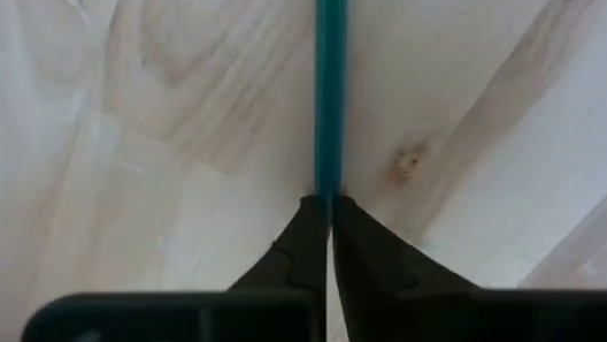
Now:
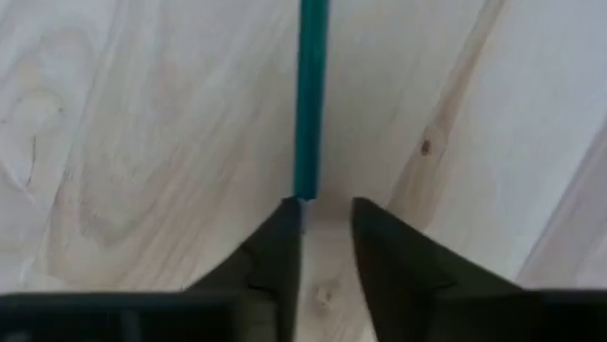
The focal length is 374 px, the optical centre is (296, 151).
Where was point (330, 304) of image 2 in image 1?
[415, 173]
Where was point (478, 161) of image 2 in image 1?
out of view
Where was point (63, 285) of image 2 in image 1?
[121, 123]
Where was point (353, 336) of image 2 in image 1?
[436, 211]
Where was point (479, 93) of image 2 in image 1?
out of view
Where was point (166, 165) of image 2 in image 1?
out of view
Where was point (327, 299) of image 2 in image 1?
[411, 167]
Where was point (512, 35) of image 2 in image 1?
out of view
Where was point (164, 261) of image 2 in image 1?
[235, 106]
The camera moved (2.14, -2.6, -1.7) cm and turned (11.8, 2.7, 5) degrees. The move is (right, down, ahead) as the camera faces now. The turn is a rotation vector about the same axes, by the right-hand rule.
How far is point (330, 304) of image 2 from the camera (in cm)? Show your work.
Same point in image 1: (415, 173)
Lens distortion: small
Without the rotation = (415, 173) rotated by (-11.8, -2.7, -5) degrees = (404, 241)
Disparity in x = 404 - 330 = 74 px
Pixels from centre = 404 - 296 = 108 px
Depth = (focal length * move right - pixels from centre * move ahead) / disparity = (374 * 2.14 - 108 * (-1.7)) / 74 = (800.36 - (-183.6)) / 74 = 983.96 / 74 = 13.3 cm
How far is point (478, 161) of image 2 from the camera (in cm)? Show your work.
Same point in image 1: out of view, so can't triangulate
Depth: about 12.4 cm
